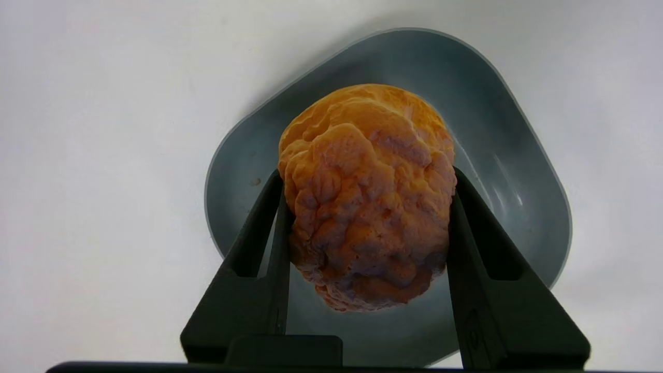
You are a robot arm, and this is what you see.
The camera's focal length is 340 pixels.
[request] In this image, is the bun seen at (368, 197) narrower than 3 cm? Return JSON.
[reply] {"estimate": false}
[request] Estimate how far the dish seen at (500, 130) lies from the bun seen at (368, 197) in the physical scene. In cm, please. Return JSON.
[reply] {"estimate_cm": 8.8}
[request] Figure out whether the dish seen at (500, 130) or the bun seen at (368, 197) is nearer the camera. Return JSON.
[reply] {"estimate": "bun"}
